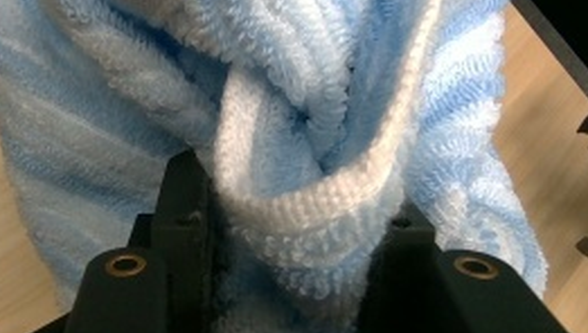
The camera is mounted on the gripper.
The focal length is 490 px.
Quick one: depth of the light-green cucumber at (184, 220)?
I can't find the light-green cucumber in this picture.
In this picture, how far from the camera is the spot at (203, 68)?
Depth: 8.9 centimetres.
